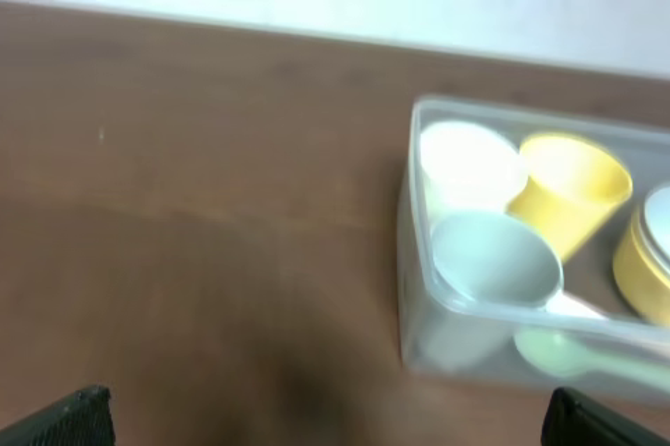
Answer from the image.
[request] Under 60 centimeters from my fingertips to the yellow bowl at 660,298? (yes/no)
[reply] Yes.
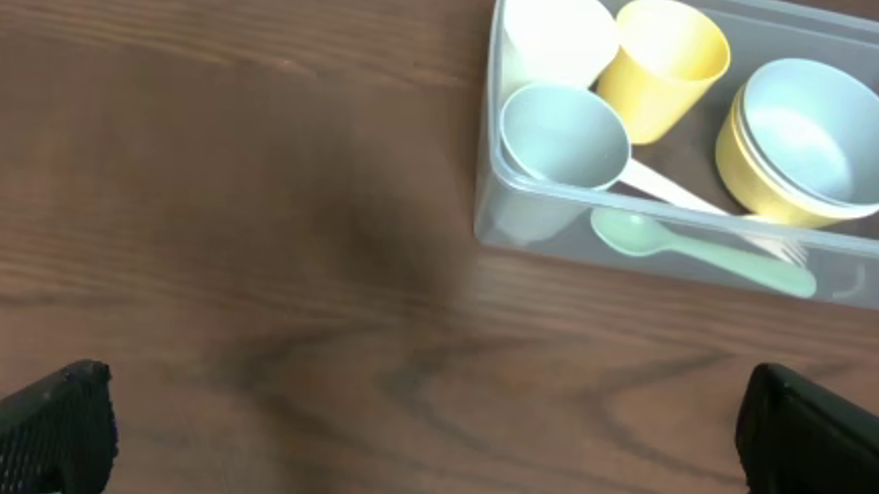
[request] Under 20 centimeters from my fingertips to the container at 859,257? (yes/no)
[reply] No.
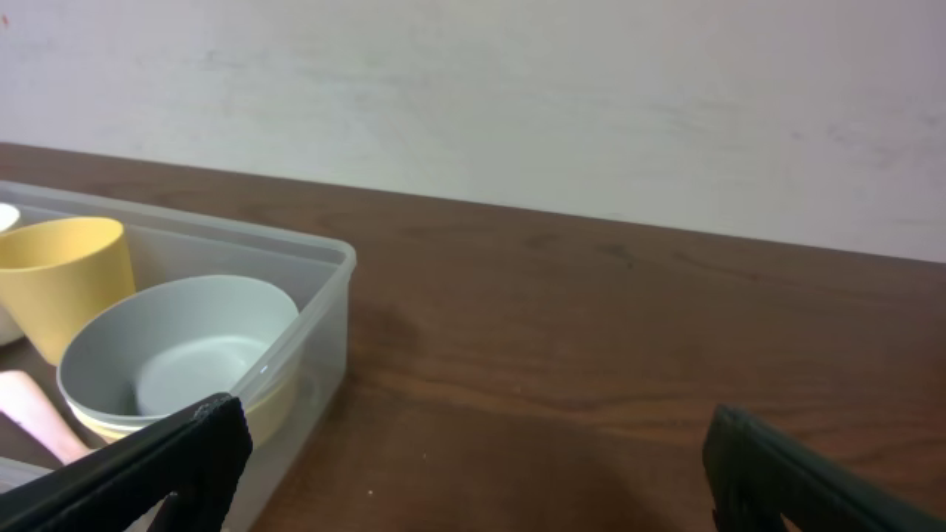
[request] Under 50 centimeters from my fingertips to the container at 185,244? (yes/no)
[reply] Yes.
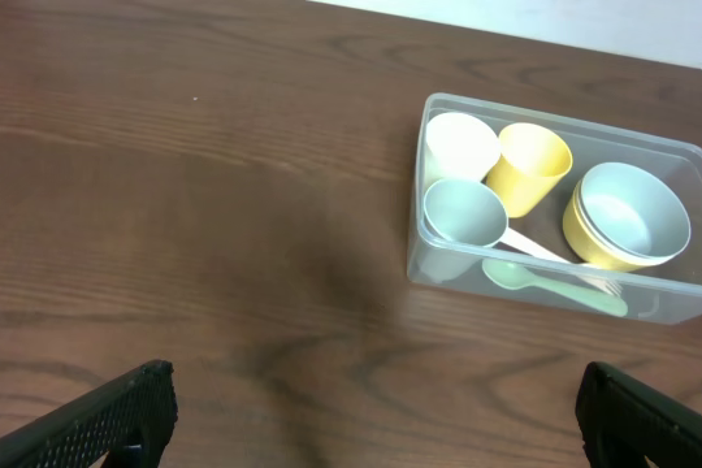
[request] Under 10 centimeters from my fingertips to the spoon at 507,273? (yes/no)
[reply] No.
